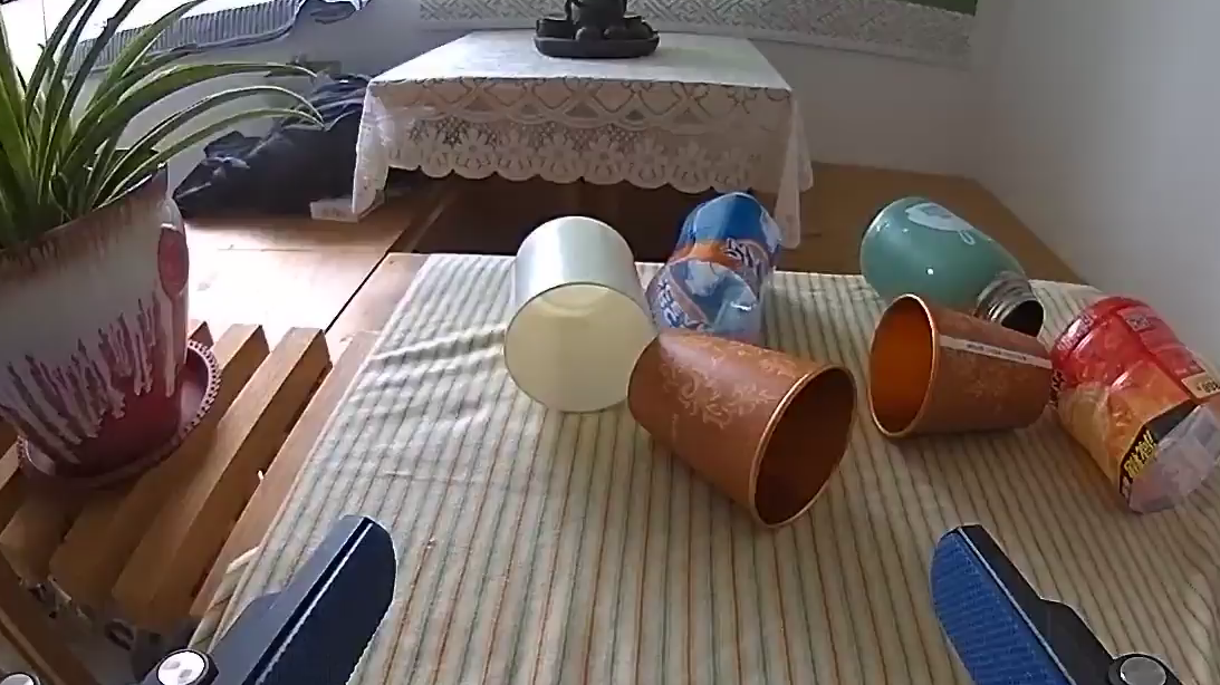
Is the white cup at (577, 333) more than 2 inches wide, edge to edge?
yes
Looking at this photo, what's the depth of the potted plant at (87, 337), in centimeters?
23.4 centimeters
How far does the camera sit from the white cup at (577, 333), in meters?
0.320 meters
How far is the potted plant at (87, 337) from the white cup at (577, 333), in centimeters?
24.1 centimeters
